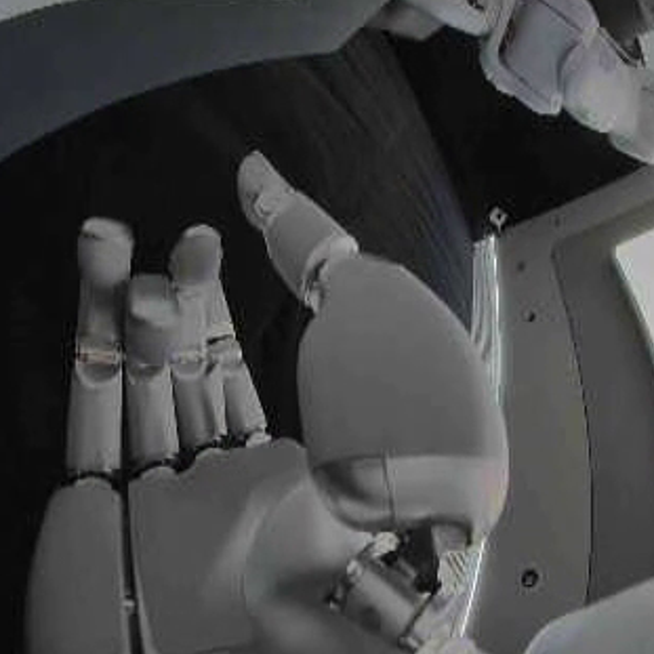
Which has the lower depth value, the surface at [350, 146] or the surface at [274, 36]? the surface at [274, 36]
Camera distance of the surface at [59, 99]? 5.1 inches
Which is further into the scene, the surface at [329, 186] or the surface at [249, 26]? the surface at [329, 186]
Tell me the distance from the viewpoint to the surface at [356, 19]. 20.1 inches
the depth at the surface at [314, 68]? 44.5 inches
